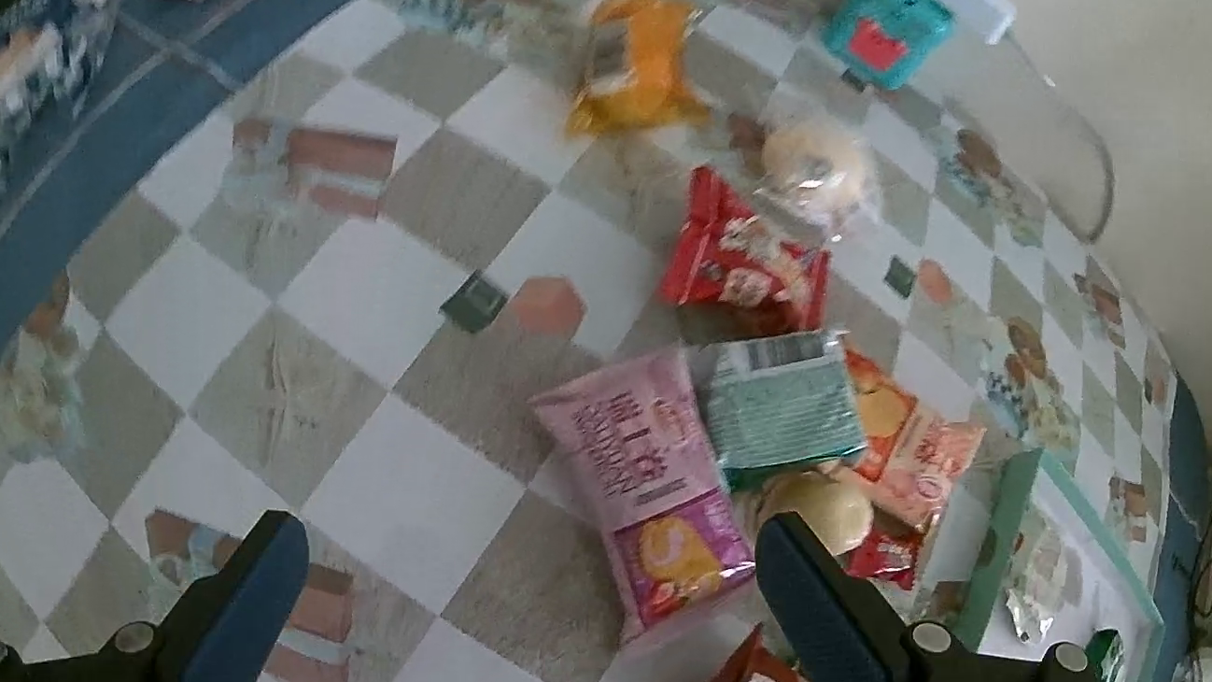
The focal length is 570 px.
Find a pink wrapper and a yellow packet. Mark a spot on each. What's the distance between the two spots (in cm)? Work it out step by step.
Pink wrapper: pixel (626, 426), depth: about 20.2 cm
Yellow packet: pixel (636, 84), depth: about 25.3 cm
Gap across the image: about 15.8 cm
Depth gap = 25.3 - 20.2 = 5.1 cm
Straight-line distance = sqrt(gap across the image^2 + depth gap^2) = sqrt(15.8^2 + 5.1^2) = 16.6 cm
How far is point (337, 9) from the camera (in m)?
0.301
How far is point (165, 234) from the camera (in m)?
0.237
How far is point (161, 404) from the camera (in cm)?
21.2
